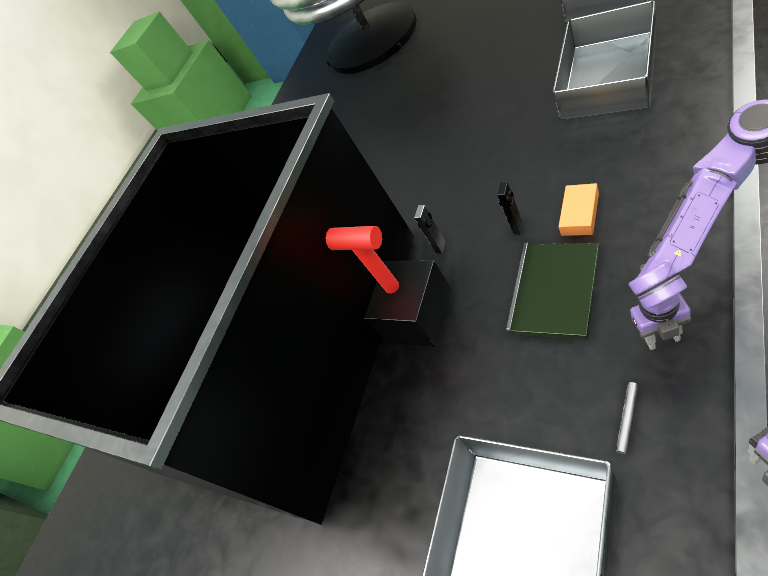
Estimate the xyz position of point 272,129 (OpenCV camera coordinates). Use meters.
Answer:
(-0.283, -0.402, 1.347)

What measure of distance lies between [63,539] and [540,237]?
1.66 m

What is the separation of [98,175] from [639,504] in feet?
14.27

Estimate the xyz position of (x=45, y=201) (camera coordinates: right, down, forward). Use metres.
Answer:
(-2.433, -0.622, 3.821)

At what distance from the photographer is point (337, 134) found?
1.28m

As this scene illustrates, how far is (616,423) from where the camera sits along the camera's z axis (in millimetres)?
1099

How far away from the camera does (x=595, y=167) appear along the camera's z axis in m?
1.48

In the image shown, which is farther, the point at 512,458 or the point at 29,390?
the point at 29,390

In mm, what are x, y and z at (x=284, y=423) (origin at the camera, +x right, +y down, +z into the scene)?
(-213, 291, 1141)

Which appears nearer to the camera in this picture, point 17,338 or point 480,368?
point 480,368

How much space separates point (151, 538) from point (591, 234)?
1434 mm

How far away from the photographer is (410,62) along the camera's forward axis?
2.18 m

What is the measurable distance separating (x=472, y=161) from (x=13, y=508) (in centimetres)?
275.8

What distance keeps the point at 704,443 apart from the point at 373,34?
202.9cm

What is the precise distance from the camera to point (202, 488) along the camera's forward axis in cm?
147.4

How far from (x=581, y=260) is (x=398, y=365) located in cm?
53.5

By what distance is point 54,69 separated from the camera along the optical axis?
12.649 feet

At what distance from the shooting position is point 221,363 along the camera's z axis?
3.239ft

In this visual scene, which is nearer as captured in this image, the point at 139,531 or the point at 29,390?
the point at 29,390

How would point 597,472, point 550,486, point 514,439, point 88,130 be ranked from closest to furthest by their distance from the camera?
point 597,472 < point 550,486 < point 514,439 < point 88,130

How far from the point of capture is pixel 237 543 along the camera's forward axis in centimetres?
133.4

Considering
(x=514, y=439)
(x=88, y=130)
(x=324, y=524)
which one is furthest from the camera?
(x=88, y=130)

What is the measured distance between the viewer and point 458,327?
4.566ft
